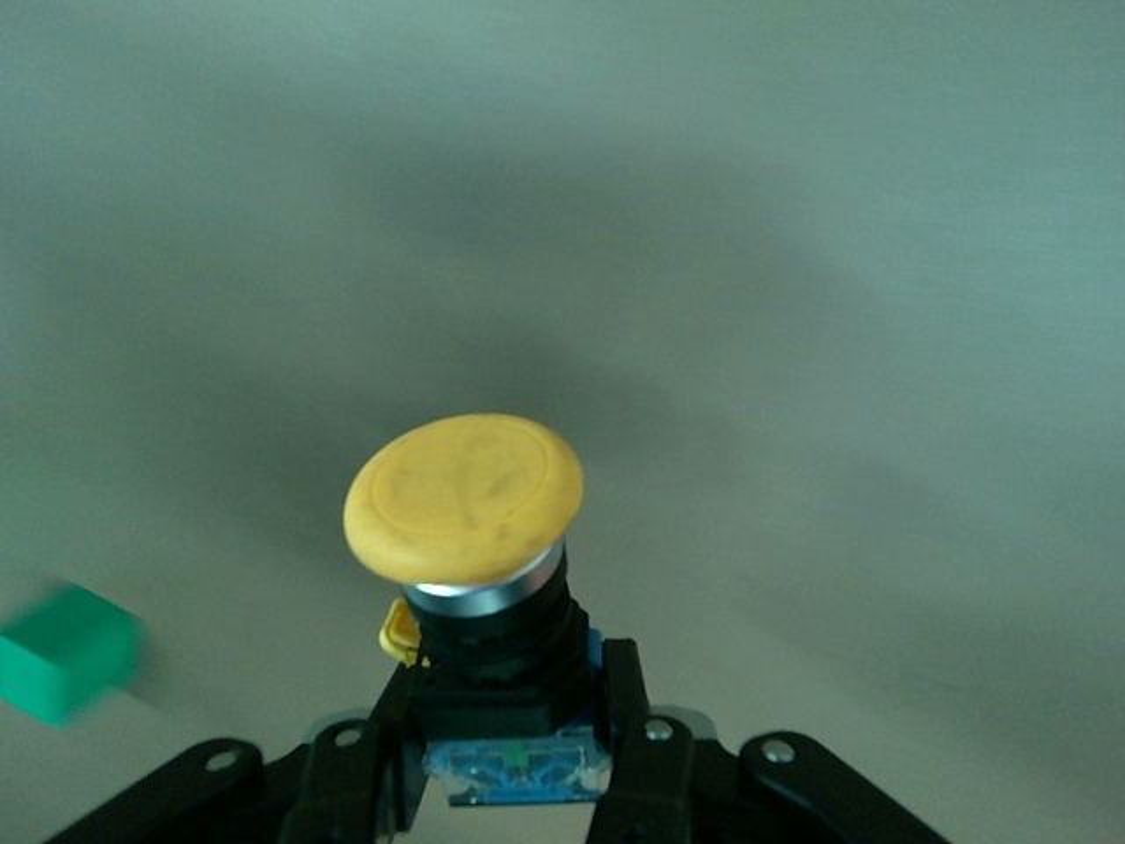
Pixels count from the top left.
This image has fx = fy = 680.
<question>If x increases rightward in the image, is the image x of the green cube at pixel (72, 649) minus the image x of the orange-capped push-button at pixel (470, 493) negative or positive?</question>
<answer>negative</answer>
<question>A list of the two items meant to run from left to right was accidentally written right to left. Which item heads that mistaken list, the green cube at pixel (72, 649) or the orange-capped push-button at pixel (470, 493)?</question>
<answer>the orange-capped push-button</answer>
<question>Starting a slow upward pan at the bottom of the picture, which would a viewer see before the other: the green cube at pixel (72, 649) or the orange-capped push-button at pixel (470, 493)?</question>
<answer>the green cube</answer>
